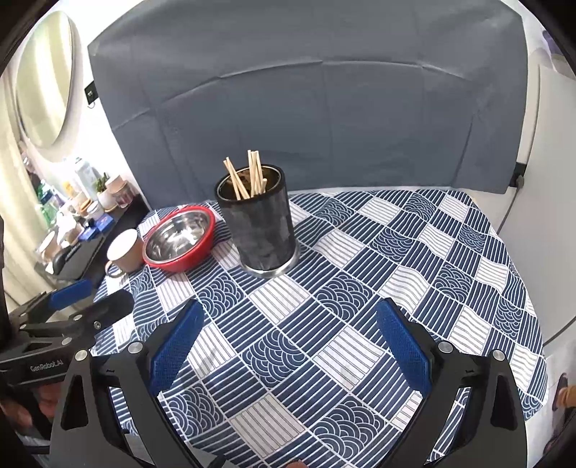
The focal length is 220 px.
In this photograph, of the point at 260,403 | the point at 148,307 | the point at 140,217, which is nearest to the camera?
the point at 260,403

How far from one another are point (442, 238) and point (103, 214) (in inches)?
37.11

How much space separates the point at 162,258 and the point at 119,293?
1.130 ft

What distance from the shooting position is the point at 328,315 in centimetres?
31.9

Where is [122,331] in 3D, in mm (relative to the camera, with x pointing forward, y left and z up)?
(329, 335, -185)

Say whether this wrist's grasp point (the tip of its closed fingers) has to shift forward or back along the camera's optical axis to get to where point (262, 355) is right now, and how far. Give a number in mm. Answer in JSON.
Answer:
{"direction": "forward", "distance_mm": 158}

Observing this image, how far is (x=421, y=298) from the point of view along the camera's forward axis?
11.85 inches

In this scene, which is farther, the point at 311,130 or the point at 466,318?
the point at 311,130

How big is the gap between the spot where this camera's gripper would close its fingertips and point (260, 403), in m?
0.212

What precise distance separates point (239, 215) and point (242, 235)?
3.6 centimetres

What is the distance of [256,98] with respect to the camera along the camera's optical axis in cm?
38.3

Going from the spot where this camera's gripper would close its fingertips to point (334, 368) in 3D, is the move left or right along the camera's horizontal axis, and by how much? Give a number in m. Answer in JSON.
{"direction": "right", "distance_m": 0.063}

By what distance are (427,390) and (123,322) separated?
0.500 meters

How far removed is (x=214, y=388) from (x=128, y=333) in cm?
22.2

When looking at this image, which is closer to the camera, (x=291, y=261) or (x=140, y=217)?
(x=291, y=261)

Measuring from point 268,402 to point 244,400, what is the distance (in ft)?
0.107

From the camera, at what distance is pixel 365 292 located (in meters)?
0.334

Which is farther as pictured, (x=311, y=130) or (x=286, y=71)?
(x=311, y=130)

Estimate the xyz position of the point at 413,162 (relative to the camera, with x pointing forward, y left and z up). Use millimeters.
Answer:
(445, -305, 189)

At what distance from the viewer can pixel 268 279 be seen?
38.3cm

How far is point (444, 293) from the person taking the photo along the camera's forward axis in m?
0.297

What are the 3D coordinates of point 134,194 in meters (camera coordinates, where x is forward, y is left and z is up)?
(0.576, 0.488, 0.149)

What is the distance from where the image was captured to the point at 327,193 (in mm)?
534

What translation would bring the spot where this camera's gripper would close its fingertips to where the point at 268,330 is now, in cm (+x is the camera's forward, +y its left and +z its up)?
(18.5, 2.9, -9.9)

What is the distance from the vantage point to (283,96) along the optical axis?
377mm

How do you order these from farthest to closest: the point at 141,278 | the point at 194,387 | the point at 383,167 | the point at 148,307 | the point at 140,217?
1. the point at 140,217
2. the point at 383,167
3. the point at 141,278
4. the point at 148,307
5. the point at 194,387

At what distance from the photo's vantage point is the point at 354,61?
0.304 m
